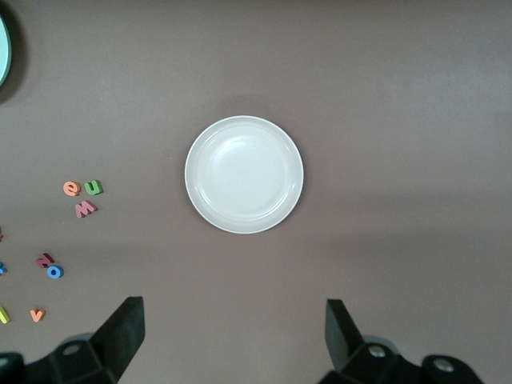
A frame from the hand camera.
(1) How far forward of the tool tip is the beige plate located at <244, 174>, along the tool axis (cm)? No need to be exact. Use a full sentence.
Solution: To be level with the beige plate located at <244, 174>, the gripper must still advance 38 cm.
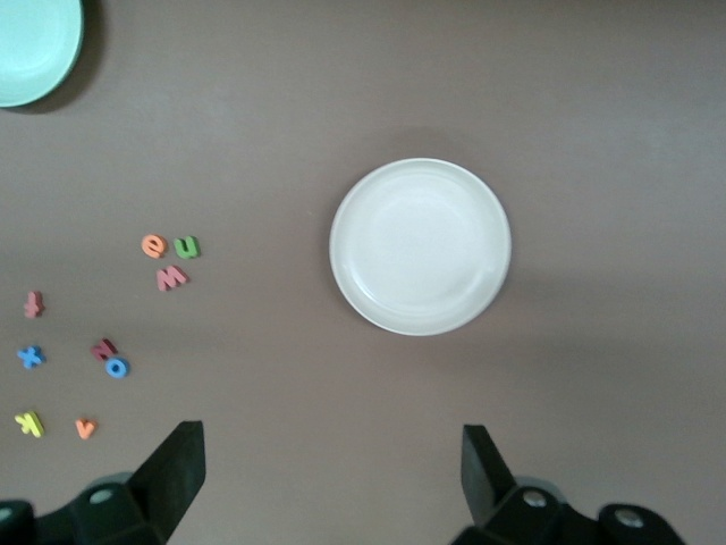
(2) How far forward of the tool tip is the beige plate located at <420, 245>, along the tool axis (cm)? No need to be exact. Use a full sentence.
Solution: To be level with the beige plate located at <420, 245>, the gripper must still advance 35 cm.
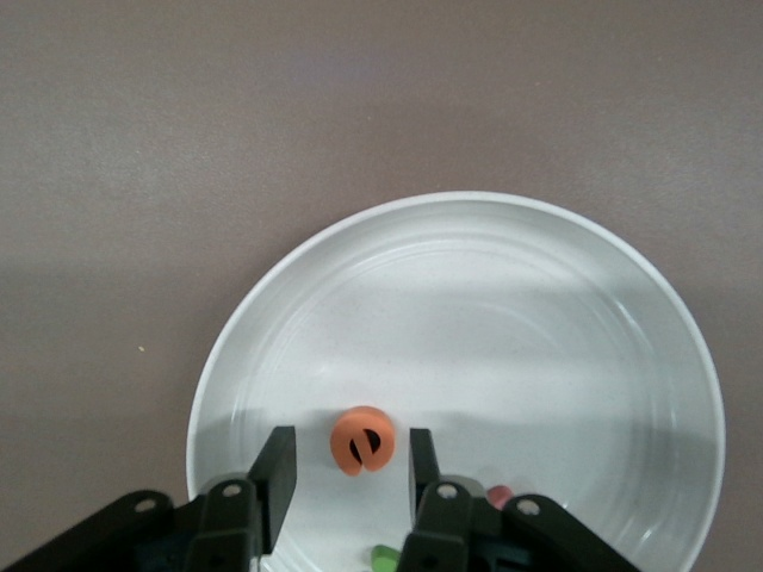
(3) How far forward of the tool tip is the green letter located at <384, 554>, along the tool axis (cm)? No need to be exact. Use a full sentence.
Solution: To be level with the green letter located at <384, 554>, the gripper must still advance 2 cm.
